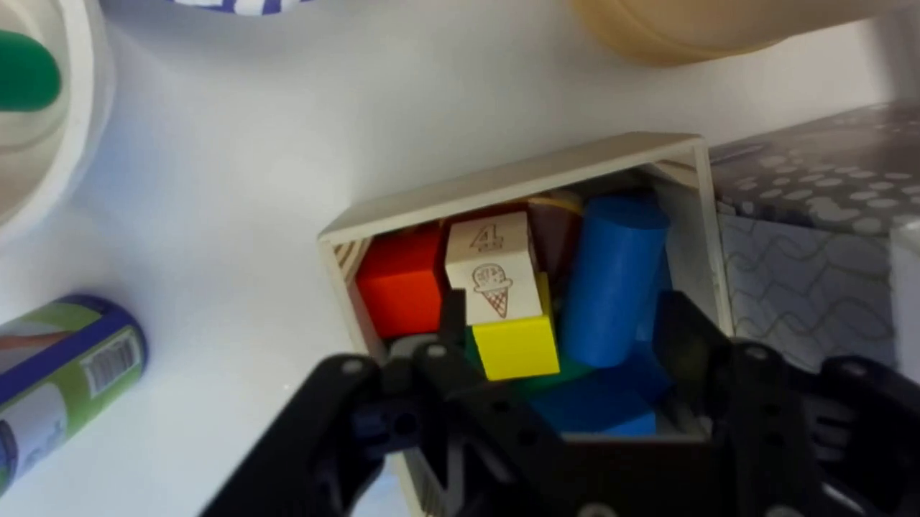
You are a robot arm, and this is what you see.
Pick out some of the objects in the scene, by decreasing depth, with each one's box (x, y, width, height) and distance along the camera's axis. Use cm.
1. green plastic object: [512, 352, 83, 46], 21.7 cm
2. white bowl: [0, 0, 115, 248], 21.4 cm
3. blue block: [530, 376, 126, 61], 20.7 cm
4. green plastic object: [0, 30, 62, 82], 19.7 cm
5. yellow block: [472, 273, 88, 108], 19.6 cm
6. green can: [0, 295, 148, 200], 19.5 cm
7. red block: [356, 225, 90, 114], 18.5 cm
8. blue cylinder: [560, 197, 109, 171], 18.5 cm
9. wooden box: [318, 133, 414, 382], 18.3 cm
10. white wooden block: [445, 212, 97, 113], 18.0 cm
11. patterned gray box: [711, 103, 209, 266], 14.3 cm

